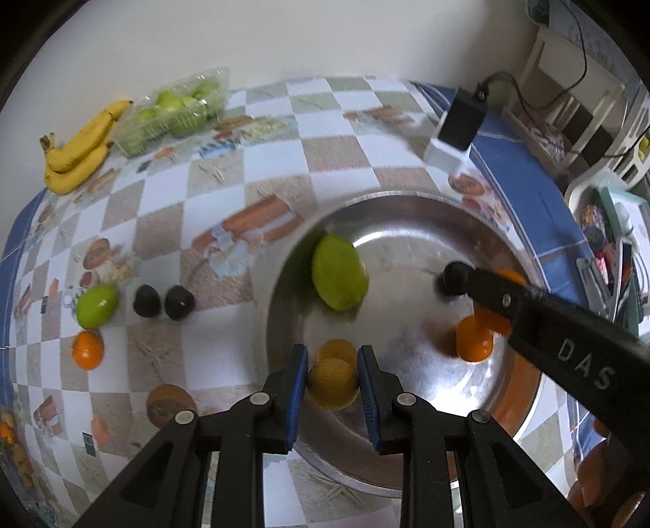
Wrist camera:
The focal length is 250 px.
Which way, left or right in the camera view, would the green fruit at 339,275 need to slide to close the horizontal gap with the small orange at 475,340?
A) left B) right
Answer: B) right
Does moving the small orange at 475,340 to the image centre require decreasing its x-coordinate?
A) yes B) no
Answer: A) yes
